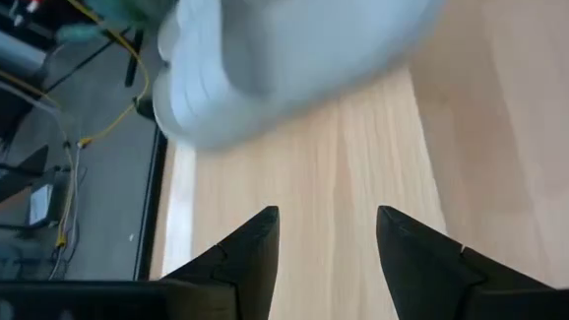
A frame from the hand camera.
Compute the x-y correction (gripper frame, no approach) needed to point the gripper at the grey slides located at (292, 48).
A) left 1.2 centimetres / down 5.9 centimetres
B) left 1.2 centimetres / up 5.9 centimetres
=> B
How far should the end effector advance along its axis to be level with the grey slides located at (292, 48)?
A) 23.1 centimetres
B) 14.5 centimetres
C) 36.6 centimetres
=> B
